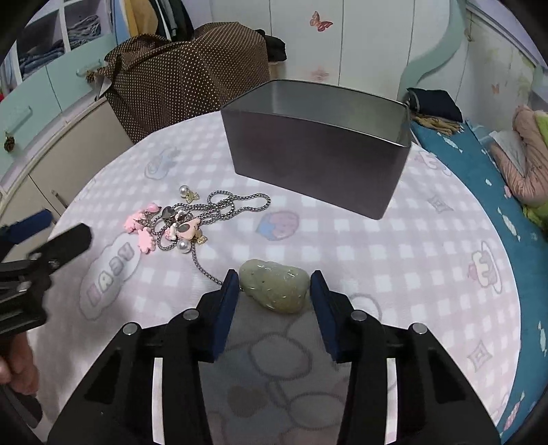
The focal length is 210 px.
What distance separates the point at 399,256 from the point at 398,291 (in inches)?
1.06

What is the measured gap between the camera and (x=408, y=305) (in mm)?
110

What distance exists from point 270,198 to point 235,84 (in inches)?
25.30

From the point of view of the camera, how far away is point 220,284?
132 mm

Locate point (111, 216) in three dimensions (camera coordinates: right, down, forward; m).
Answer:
(-0.177, -0.007, 0.182)

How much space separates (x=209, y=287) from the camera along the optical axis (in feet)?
0.430

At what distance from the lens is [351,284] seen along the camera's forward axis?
12.5 centimetres

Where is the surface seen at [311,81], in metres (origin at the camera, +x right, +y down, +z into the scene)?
(0.223, -0.844, 1.044)

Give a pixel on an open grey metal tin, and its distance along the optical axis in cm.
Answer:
(319,154), 13.7 cm

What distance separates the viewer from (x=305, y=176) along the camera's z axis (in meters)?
0.159

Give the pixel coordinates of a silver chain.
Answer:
(219, 208)

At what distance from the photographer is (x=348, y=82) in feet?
3.245

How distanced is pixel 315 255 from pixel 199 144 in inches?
7.87

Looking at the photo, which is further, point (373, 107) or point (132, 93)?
point (132, 93)

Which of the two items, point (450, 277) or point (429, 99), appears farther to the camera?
point (429, 99)

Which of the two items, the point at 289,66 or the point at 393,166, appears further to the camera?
the point at 289,66

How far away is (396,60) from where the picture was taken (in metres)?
0.773

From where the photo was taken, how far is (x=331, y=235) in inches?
5.85

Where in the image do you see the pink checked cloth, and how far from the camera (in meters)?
[428,246], 0.133 meters

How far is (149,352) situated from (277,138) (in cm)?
14.8

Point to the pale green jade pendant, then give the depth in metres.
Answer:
[274, 289], 0.117 metres
